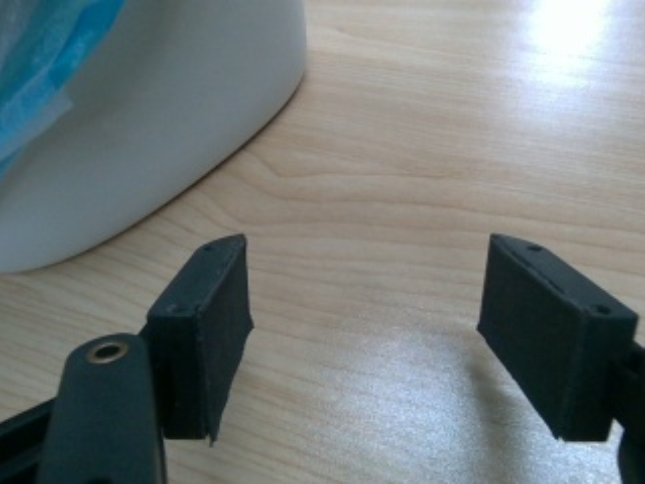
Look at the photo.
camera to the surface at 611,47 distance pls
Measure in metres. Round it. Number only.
0.19
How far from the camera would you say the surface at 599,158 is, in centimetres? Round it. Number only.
15
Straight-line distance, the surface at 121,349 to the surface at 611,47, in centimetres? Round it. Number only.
23
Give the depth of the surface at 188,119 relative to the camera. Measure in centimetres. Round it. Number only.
15
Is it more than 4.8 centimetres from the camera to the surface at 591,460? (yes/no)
Yes.
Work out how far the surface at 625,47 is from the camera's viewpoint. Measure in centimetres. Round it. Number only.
19
